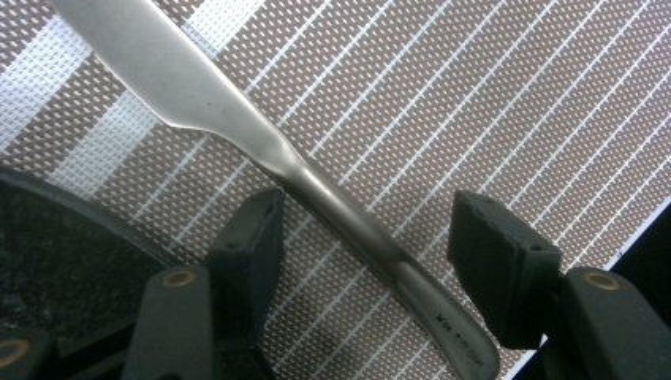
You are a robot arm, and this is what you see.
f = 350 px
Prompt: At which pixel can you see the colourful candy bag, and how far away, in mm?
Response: I'd need a view that shows the colourful candy bag, and this one doesn't.

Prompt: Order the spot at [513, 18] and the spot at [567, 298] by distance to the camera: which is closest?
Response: The spot at [567, 298].

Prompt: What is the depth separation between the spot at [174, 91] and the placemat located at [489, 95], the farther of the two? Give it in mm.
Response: 20 millimetres.

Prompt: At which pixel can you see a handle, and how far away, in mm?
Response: [356, 238], 110 millimetres

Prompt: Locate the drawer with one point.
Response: This photo doesn't show any drawer.

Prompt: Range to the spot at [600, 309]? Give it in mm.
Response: 56 millimetres.

